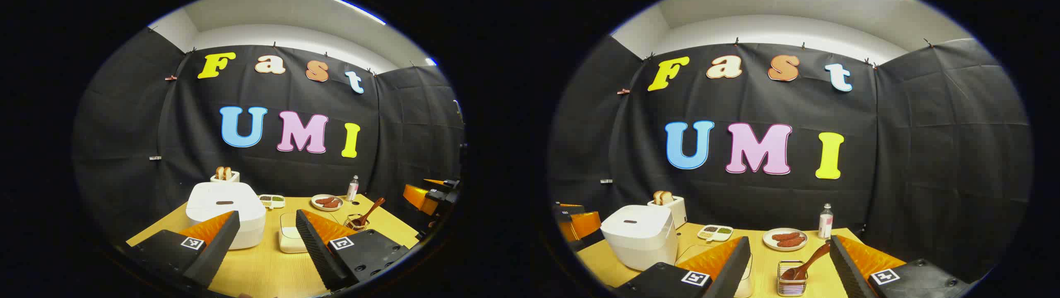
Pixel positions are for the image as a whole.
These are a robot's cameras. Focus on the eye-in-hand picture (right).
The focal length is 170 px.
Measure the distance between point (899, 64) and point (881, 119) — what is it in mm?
563

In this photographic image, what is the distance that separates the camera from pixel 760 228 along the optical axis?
0.835 m

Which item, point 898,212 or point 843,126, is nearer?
point 898,212

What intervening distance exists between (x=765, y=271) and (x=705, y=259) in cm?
47.2

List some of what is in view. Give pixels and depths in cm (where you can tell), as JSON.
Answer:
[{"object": "rice cooker", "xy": [637, 235]}, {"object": "chopstick holder", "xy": [791, 285], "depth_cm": 25.9}]

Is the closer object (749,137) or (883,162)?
(749,137)

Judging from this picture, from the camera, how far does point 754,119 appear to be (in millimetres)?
910

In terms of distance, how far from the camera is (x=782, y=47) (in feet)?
3.331

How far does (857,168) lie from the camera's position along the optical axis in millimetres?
1008

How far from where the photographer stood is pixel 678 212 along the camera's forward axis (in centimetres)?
62.5

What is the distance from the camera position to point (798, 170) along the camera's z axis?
924 millimetres

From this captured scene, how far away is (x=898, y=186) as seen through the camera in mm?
840

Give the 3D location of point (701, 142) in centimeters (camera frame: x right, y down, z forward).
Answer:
(-52.9, -5.0, 83.2)

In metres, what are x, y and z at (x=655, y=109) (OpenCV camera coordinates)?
(-0.887, -0.322, 0.751)

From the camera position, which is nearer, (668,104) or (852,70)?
(668,104)

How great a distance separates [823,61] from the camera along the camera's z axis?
42.68 inches

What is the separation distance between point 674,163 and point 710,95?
0.507 metres

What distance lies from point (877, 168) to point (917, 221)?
497mm
